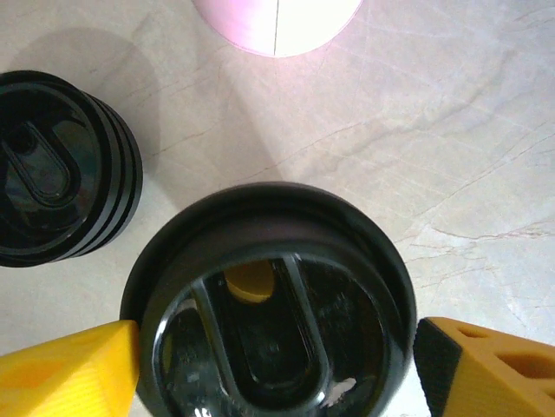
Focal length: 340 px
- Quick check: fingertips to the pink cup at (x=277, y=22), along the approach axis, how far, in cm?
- 10.1 centimeters.
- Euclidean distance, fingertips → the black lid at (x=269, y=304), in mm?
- 10 millimeters.
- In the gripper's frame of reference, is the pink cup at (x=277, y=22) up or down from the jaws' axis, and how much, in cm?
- Up 8.1 centimeters.
